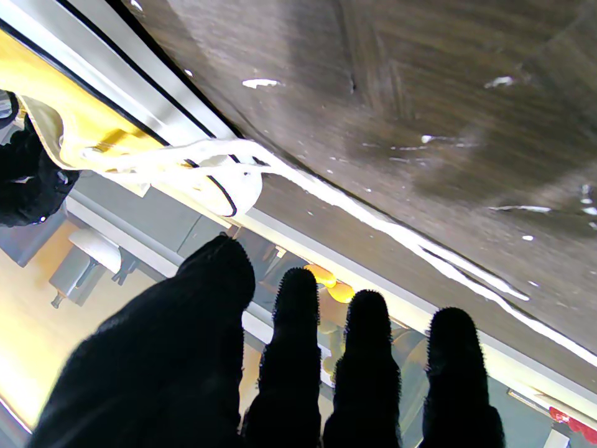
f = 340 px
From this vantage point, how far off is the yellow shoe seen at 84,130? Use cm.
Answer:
About 16.0 cm
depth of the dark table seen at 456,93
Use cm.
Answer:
About 8.3 cm
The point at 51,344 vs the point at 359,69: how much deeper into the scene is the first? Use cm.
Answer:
About 47.2 cm
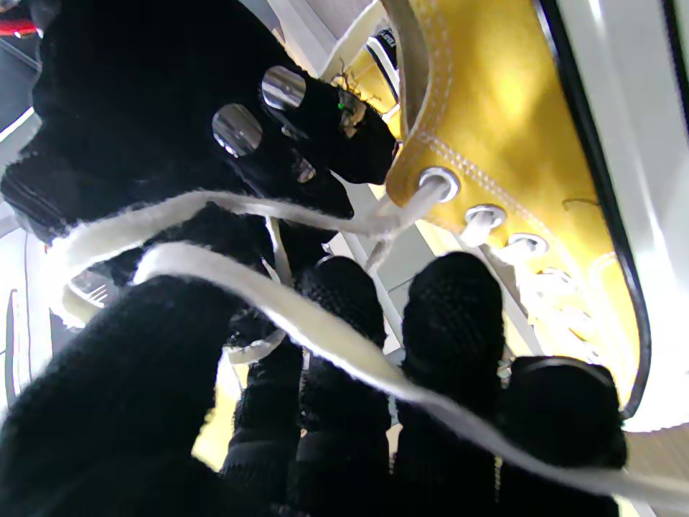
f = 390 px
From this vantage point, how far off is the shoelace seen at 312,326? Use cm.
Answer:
About 8.1 cm
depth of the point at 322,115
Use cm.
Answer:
About 12.5 cm
